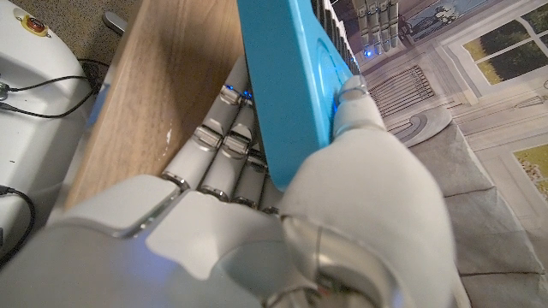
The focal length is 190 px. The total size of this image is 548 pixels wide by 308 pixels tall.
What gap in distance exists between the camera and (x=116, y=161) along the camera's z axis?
0.342 feet

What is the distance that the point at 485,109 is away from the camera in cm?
56.9

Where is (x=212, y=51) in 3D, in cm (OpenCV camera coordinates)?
(-5.9, -9.4, 18.0)

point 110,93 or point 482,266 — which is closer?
point 110,93

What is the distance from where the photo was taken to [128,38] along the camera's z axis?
4.86 inches

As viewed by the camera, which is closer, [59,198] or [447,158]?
[59,198]

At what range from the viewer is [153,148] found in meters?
0.12

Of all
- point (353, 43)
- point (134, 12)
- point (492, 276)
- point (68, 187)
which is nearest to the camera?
point (68, 187)

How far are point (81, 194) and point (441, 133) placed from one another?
810 mm

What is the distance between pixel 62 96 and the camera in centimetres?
45.5

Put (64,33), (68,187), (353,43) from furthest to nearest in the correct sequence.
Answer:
(353,43) > (64,33) > (68,187)

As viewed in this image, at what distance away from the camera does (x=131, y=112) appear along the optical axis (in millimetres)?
114

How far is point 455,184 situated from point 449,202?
0.171ft

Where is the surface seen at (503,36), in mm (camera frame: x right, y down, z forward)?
(701, -352, 592)

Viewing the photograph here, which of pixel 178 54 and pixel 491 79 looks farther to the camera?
pixel 491 79

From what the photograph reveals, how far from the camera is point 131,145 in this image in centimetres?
11.1

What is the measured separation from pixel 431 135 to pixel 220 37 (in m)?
0.70

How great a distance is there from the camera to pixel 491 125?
553mm

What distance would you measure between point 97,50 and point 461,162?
4.336 feet

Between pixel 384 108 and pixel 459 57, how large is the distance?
253 mm

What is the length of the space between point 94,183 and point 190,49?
11.6 centimetres

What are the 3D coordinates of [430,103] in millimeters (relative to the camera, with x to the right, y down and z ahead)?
(520, -175, 646)

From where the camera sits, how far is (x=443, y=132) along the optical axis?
0.61 meters
